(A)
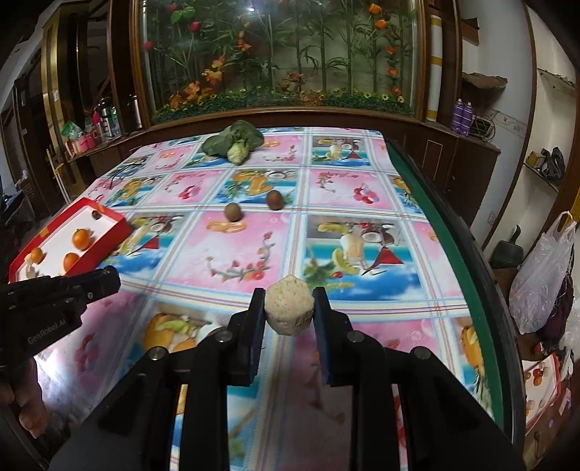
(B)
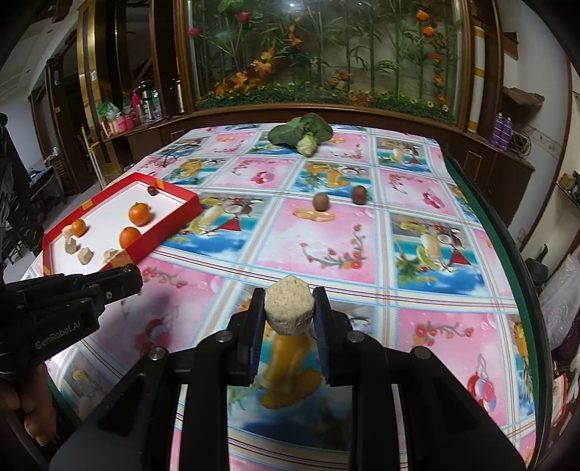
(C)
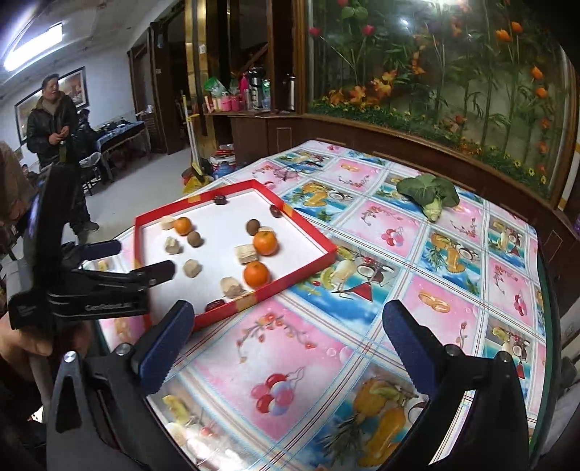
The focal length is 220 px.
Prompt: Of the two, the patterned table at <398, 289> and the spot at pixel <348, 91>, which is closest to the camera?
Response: The patterned table at <398, 289>.

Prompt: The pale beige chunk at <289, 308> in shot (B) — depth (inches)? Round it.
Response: About 4 inches.

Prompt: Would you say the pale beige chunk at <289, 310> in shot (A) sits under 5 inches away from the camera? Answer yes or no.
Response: Yes.

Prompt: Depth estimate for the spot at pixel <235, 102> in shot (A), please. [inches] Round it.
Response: That's 45 inches.

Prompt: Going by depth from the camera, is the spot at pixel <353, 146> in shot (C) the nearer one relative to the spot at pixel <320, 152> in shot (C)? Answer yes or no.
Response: No.

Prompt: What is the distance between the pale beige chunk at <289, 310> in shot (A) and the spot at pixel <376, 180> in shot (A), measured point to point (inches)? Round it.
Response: About 13 inches apart.

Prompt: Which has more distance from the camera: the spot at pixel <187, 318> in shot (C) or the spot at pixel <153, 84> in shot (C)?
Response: The more distant is the spot at pixel <153, 84> in shot (C).

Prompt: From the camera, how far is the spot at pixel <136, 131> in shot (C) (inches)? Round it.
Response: It's roughly 105 inches from the lens.

